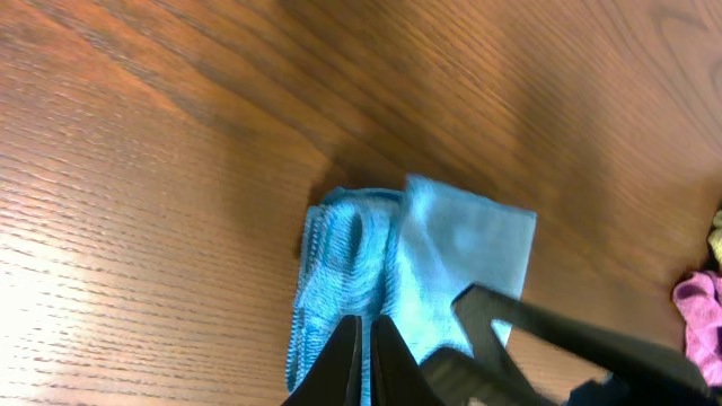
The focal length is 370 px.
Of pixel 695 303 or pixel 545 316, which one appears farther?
pixel 695 303

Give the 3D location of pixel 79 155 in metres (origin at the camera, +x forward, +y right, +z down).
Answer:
(0.148, -0.116, -0.020)

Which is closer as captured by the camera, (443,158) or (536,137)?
(443,158)

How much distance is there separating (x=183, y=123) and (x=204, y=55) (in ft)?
0.106

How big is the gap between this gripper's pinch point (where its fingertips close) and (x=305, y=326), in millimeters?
90

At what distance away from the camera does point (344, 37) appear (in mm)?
195

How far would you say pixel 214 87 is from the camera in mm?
169

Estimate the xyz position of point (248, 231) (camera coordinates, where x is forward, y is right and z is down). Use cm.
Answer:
(18.6, -5.8, 1.4)

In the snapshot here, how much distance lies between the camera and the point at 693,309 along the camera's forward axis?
41.9cm

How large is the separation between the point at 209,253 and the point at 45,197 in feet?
0.220

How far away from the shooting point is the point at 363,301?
17.2 cm

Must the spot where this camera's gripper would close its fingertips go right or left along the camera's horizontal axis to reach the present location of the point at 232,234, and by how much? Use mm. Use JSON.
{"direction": "left", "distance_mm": 64}

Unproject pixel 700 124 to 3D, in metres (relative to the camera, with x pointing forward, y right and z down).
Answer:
(0.401, 0.372, -0.088)

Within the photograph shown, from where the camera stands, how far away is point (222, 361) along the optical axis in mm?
188

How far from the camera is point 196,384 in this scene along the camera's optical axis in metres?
0.183

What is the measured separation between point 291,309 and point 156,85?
5.08 inches

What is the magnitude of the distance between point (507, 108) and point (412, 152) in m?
0.087

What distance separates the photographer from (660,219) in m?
0.390

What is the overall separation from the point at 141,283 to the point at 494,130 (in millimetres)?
231

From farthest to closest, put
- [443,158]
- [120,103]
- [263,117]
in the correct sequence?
[443,158] → [263,117] → [120,103]

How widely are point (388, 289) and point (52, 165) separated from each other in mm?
150

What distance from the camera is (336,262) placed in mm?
170

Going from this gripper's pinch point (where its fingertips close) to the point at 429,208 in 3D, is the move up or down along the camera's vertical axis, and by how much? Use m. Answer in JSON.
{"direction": "up", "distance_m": 0.032}

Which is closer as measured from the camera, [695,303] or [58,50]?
[58,50]

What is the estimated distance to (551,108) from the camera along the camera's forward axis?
282 millimetres

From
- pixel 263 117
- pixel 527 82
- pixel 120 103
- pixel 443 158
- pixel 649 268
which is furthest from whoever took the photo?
pixel 649 268

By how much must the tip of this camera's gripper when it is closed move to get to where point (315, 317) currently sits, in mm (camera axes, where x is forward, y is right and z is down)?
(80, -22, 21)
